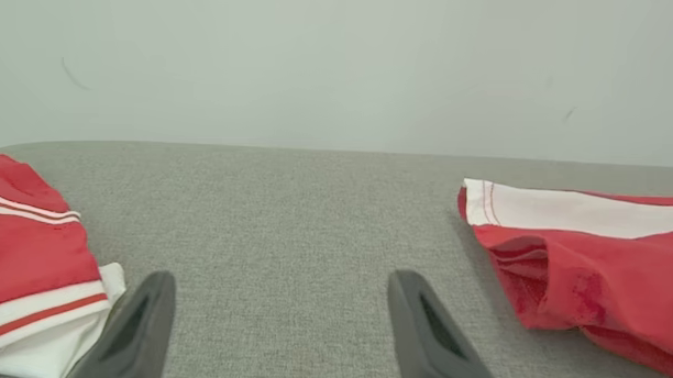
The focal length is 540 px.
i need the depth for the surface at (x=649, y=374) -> ~23.1 cm
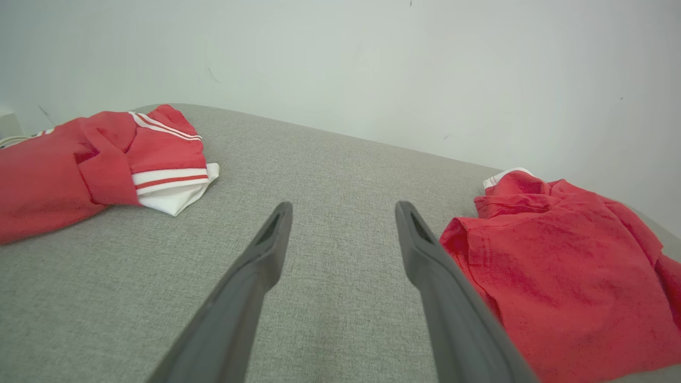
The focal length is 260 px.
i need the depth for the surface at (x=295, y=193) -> ~25.9 cm
